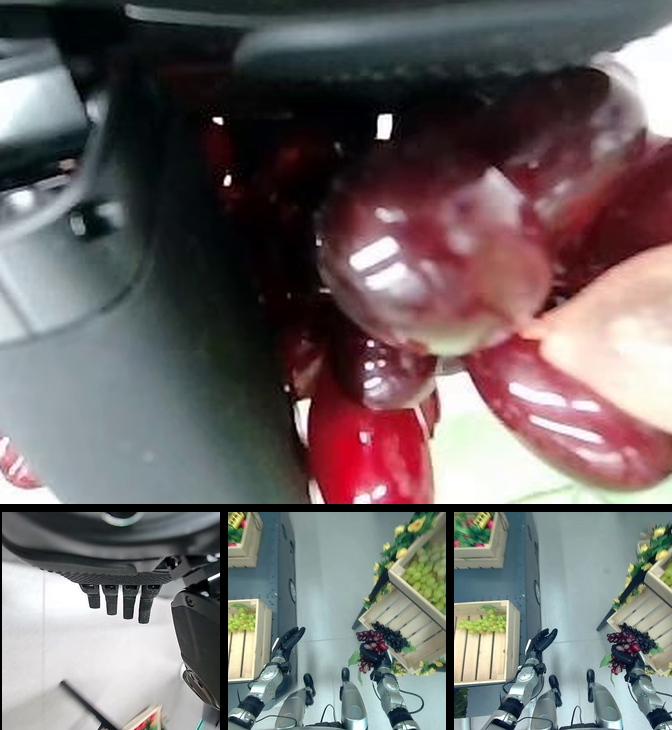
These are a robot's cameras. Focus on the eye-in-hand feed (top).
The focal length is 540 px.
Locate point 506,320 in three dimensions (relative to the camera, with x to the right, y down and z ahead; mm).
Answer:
(20, 8, 68)

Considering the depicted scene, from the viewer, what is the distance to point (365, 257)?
63 mm

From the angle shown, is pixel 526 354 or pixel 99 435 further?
pixel 526 354

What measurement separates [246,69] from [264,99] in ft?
0.04

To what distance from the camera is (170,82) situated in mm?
60

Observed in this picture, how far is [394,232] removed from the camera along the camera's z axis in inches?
2.46

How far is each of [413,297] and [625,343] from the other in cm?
2.5

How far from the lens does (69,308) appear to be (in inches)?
1.90

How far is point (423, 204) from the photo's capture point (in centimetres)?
6.3

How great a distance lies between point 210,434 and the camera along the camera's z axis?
0.06m

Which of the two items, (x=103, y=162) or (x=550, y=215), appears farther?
(x=550, y=215)

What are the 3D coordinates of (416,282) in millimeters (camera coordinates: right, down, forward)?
(9, 3, 63)

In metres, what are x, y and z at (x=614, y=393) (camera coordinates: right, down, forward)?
(0.033, 0.017, 0.070)

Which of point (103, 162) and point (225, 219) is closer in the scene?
point (103, 162)

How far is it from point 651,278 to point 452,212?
0.03 meters

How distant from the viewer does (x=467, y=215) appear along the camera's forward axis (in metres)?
0.06

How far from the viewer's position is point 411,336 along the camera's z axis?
6.7cm

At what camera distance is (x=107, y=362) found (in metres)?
0.05

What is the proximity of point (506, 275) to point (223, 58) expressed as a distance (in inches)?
1.55

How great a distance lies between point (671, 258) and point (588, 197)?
12mm
